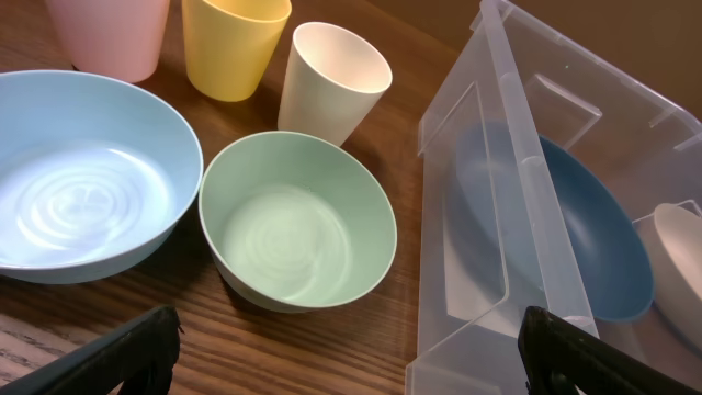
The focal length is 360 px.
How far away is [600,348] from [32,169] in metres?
0.266

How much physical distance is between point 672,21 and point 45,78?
28.98 inches

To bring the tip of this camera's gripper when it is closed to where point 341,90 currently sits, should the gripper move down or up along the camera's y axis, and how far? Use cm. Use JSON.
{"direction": "up", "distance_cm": 10.3}

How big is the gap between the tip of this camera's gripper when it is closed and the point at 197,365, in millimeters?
126

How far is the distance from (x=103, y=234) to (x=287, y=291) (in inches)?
4.21

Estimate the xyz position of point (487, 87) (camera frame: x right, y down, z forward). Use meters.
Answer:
(0.095, -0.079, 0.253)

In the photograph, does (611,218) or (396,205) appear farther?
(611,218)

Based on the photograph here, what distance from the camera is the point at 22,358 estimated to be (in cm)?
15.5

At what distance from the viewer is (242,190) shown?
23.5 centimetres

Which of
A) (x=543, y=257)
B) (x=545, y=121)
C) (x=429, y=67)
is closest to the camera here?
(x=543, y=257)

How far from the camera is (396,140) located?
357 mm

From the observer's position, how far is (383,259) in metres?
0.216

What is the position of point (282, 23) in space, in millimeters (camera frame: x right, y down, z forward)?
(-49, -122, 246)

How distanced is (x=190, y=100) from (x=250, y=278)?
0.507 ft

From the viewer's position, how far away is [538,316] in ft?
0.286

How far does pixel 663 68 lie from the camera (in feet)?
1.853

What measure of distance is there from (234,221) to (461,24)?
50.0 centimetres

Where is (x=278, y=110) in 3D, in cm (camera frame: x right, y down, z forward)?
(-6.6, -7.7, 31.1)

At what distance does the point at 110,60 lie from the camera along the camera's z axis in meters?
0.240

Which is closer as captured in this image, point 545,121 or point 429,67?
point 545,121

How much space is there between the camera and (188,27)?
0.818ft

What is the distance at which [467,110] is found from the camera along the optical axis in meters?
0.276

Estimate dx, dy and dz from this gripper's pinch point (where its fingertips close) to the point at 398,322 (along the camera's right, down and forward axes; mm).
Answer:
(31, 50, 145)

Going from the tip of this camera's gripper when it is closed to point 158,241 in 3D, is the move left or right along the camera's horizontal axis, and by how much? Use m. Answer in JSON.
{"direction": "left", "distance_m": 0.097}

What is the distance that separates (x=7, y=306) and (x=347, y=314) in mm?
171

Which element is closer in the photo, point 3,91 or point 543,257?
point 543,257

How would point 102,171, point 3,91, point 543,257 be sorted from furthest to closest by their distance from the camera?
point 102,171, point 3,91, point 543,257
